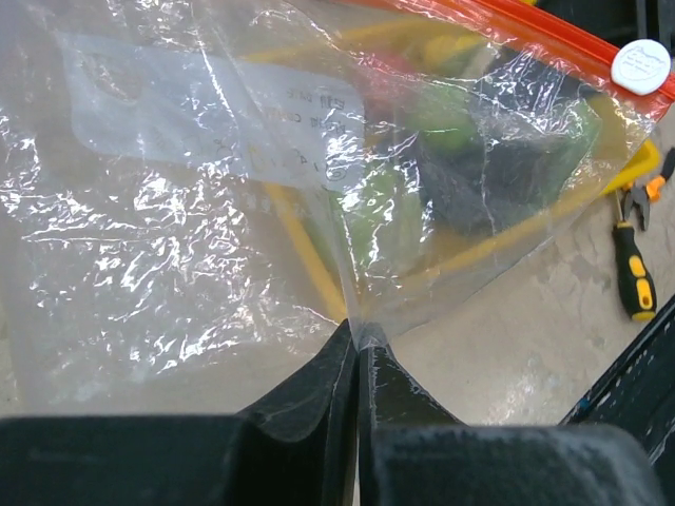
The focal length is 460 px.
the surface at x=650, y=120 camera distance: 135 mm.
sensor-to-surface at x=101, y=230 distance: 392 mm.
depth offset the surface at x=22, y=246 relative to the surface at x=480, y=49: 236 mm.
range the surface at x=135, y=291 to the surface at x=561, y=467: 388 mm.
straight-line distance the surface at x=84, y=195 to the surface at x=480, y=49: 363 mm.
depth reading for the surface at x=561, y=467: 29 mm.
d(the surface at x=22, y=246, the surface at x=650, y=120): 424 mm.
